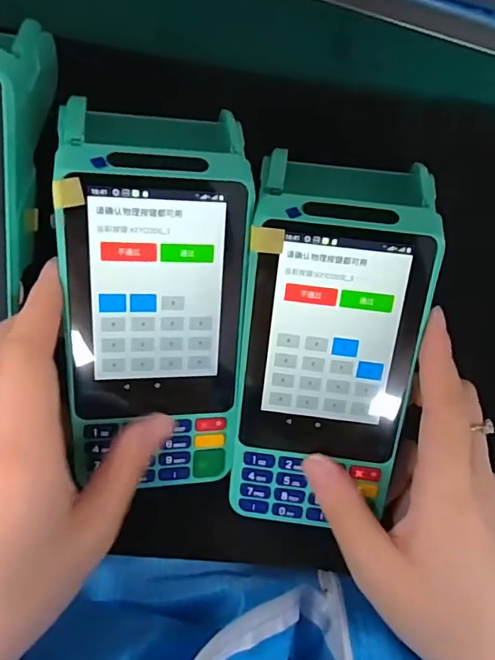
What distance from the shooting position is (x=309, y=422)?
221 mm

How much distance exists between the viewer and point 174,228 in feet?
0.638

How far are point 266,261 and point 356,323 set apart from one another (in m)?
0.046

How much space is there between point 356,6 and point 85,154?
184 mm

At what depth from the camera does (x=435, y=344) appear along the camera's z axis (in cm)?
20.2

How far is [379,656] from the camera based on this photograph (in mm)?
237

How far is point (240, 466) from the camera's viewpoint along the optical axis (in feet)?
0.749

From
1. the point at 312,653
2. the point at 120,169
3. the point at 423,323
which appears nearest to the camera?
the point at 120,169

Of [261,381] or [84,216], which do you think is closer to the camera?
[84,216]

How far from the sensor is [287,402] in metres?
0.218

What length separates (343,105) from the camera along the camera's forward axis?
271mm

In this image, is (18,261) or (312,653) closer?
(18,261)

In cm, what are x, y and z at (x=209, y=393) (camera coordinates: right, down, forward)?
(-1.7, 2.9, 22.5)

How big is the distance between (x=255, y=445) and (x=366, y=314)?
77 mm

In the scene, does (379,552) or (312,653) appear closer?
(379,552)

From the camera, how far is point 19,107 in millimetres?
188

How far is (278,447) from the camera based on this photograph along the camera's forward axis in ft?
0.737

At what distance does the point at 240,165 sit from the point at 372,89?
12.1cm

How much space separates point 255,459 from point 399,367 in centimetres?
7.6

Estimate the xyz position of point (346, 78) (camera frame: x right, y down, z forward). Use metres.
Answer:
(0.054, -0.137, 0.269)

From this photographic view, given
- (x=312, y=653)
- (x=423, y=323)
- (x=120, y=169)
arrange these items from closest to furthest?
(x=120, y=169)
(x=423, y=323)
(x=312, y=653)

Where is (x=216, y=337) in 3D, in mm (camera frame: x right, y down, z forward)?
(-14, 3, 215)

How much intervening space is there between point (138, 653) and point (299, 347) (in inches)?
6.37
